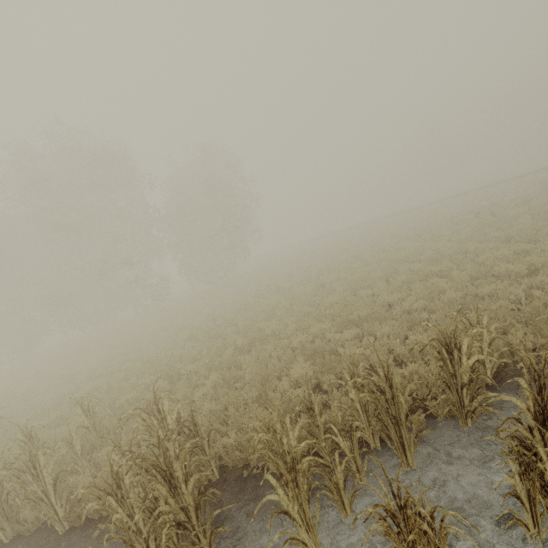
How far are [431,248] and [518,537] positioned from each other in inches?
485

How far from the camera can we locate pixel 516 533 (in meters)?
3.03

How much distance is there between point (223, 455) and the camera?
16.6ft

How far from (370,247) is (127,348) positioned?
17761mm

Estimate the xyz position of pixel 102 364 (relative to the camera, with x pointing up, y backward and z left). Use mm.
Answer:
(-4762, -14445, 9051)

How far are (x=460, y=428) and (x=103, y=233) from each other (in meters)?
25.1

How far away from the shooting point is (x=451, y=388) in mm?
4125

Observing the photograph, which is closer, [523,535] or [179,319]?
[523,535]

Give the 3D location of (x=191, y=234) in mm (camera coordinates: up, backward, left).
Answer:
(3844, -26453, 7977)

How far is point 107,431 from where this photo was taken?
22.8 ft

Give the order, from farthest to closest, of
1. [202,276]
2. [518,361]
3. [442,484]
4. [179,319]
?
1. [202,276]
2. [179,319]
3. [518,361]
4. [442,484]

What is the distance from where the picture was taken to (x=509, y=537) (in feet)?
9.89

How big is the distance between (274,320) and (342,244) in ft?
63.0

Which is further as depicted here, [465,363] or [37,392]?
[37,392]

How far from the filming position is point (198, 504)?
346 cm

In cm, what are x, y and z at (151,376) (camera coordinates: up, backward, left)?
(-363, -973, 433)

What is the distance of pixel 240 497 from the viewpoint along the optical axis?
4.51 m

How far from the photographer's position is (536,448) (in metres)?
2.70

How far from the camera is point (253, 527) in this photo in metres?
4.00

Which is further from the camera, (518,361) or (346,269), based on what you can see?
(346,269)

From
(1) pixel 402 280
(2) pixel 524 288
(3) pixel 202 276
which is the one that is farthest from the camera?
(3) pixel 202 276

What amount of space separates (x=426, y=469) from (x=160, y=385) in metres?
7.54
